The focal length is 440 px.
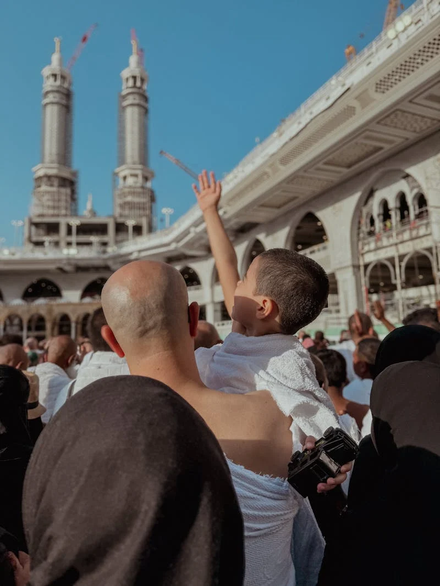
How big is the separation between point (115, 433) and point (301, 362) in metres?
0.77

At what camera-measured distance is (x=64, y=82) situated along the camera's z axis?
6306 cm

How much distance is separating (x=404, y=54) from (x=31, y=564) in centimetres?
1238

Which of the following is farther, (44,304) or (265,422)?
(44,304)

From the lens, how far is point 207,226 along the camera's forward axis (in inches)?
94.5

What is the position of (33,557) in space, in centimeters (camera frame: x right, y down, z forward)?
(-28, 40, 66)

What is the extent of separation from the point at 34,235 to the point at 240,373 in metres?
52.5

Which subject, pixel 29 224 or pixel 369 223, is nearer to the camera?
pixel 369 223

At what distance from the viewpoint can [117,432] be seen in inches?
25.3

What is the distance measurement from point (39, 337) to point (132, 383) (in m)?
40.3

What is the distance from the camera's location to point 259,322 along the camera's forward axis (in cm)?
145

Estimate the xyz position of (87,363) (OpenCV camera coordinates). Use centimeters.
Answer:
(-85, 45, 279)

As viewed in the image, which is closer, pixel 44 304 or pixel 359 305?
pixel 359 305

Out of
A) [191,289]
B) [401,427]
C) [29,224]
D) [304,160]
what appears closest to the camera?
[401,427]

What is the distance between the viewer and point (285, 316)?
4.70ft

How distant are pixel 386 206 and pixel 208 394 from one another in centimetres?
2083

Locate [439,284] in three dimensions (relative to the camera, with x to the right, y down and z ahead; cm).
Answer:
(722, -27, 1436)

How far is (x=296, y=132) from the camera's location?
14.1 meters

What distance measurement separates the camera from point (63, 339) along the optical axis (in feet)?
12.7

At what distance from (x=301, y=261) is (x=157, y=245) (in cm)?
2840

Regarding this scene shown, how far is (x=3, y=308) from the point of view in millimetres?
32125

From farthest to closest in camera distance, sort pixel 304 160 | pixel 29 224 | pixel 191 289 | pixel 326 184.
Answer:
pixel 29 224
pixel 191 289
pixel 326 184
pixel 304 160

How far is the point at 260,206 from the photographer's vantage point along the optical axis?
789 inches
